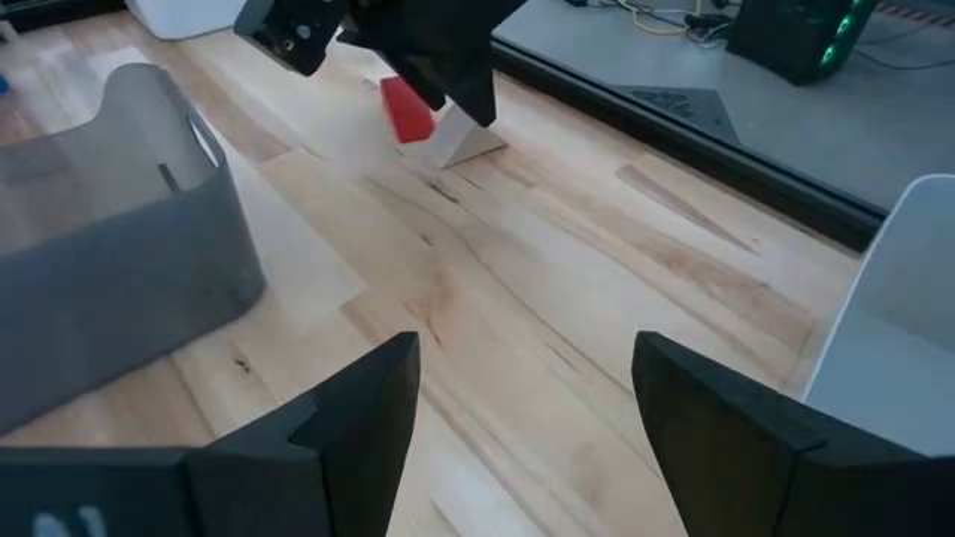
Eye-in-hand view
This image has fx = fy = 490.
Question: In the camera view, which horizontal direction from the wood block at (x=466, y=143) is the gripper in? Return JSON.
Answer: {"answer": "right"}

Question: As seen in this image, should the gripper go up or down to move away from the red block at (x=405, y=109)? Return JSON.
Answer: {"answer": "down"}

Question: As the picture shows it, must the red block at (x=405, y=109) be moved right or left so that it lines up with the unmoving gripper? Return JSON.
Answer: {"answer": "right"}

